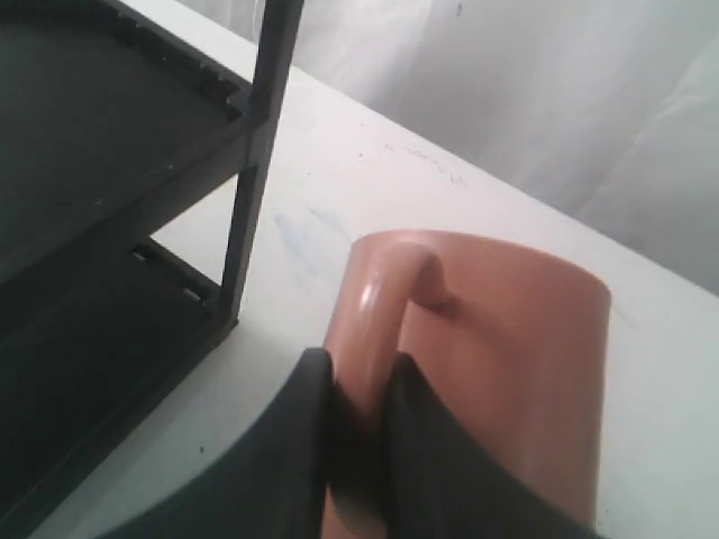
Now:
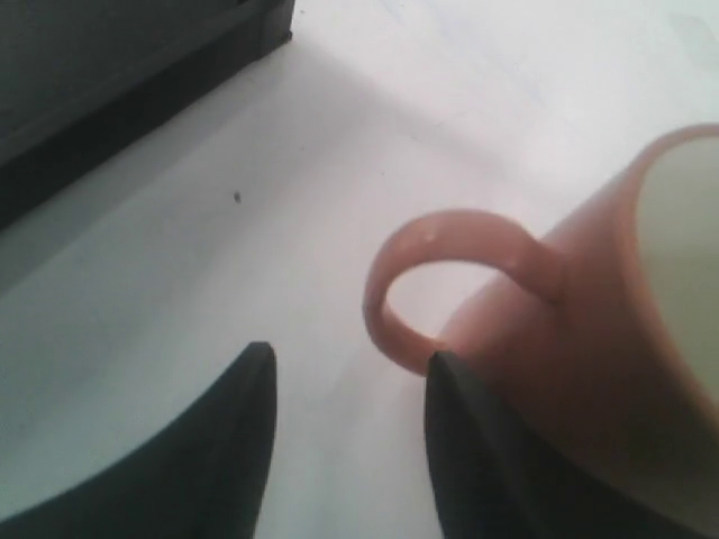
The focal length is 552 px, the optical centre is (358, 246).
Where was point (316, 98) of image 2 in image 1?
[252, 369]
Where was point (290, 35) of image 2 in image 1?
[237, 322]
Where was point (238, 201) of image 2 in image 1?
[202, 452]
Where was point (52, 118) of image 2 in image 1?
[98, 429]
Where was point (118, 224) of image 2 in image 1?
[131, 481]
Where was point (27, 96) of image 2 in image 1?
[81, 410]
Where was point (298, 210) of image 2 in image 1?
hidden
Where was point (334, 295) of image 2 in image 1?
hidden
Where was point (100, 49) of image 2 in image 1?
[121, 368]
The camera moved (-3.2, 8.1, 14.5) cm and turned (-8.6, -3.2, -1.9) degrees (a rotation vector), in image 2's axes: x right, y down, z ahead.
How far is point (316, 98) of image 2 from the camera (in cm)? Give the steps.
Match in image 1: (252, 369)
Lens distortion: small
Without the rotation = (252, 369) rotated by (8.6, 3.2, 1.9) degrees = (283, 281)
Parallax in y = 281 - 98 = 183 px
Pixels from centre = 281 - 246 = 35 px
Depth = (focal length * move down - pixels from centre * move ahead) / parallax = (552 * 8.1 - 35 * 14.5) / 183 = (4471.2 - 507.5) / 183 = 3963.7 / 183 = 21.7 cm
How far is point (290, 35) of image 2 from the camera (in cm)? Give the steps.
Match in image 1: (237, 322)
Lens distortion: small
Without the rotation = (237, 322) rotated by (8.6, 3.2, 1.9) degrees = (269, 235)
Parallax in y = 235 - 35 = 200 px
Pixels from centre = 235 - 246 = -11 px
Depth = (focal length * move down - pixels from centre * move ahead) / parallax = (552 * 8.1 - (-11) * 14.5) / 200 = (4471.2 - (-159.5)) / 200 = 4630.7 / 200 = 23.2 cm
